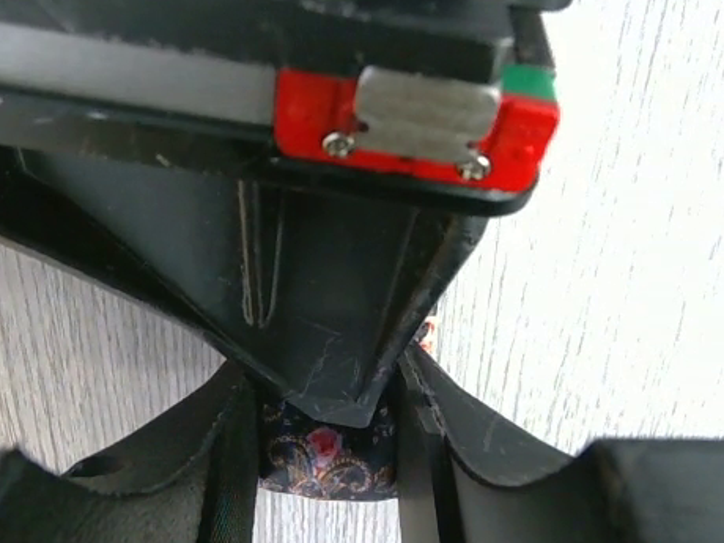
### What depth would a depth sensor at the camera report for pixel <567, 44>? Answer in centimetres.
Maybe 13.2 cm.

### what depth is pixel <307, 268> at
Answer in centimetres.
Depth: 8.5 cm.

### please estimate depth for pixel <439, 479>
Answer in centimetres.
Looks like 8.0 cm.

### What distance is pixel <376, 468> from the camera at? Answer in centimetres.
Looks like 12.9 cm.

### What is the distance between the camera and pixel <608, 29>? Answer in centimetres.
Estimated at 13.2 cm.

